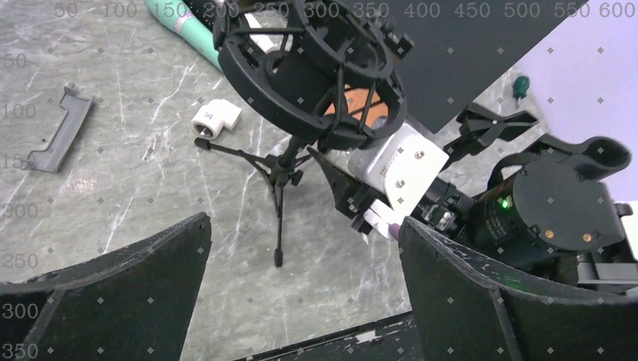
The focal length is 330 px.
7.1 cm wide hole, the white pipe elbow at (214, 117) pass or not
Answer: Yes.
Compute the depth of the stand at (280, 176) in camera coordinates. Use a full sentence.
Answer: The stand at (280, 176) is at a depth of 40.0 cm.
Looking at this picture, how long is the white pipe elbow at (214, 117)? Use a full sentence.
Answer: Tip to tip, the white pipe elbow at (214, 117) measures about 6.4 cm.
